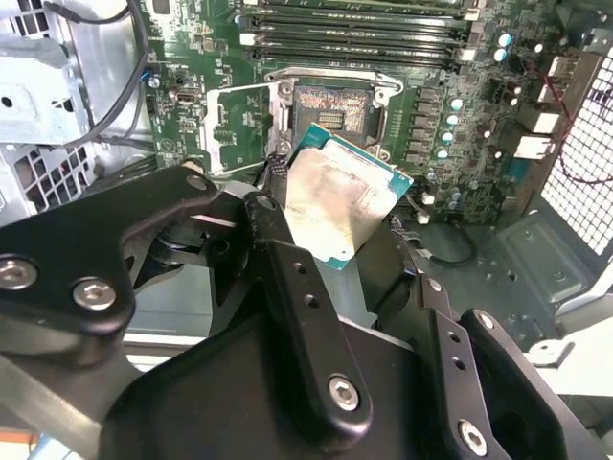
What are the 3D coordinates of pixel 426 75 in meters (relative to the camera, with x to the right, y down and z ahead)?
(0.089, -0.111, 0.275)

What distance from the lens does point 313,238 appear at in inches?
6.08

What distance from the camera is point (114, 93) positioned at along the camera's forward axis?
0.30 meters

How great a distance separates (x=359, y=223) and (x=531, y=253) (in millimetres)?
182

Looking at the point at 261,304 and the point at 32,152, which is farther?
the point at 32,152

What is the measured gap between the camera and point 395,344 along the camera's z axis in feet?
0.29

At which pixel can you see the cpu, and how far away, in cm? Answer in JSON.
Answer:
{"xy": [347, 195], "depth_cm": 14.3}

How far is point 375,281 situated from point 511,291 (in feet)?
0.60

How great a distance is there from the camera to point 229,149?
0.31 meters

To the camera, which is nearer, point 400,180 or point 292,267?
point 292,267

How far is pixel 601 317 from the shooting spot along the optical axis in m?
0.21

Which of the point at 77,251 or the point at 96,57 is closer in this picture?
the point at 77,251

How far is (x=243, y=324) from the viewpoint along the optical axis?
75 mm

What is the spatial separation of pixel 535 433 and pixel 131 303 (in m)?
0.09

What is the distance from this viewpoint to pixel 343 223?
150 mm

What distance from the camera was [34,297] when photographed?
0.06m

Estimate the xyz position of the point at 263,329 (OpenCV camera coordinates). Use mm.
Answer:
(-8, 20, 75)
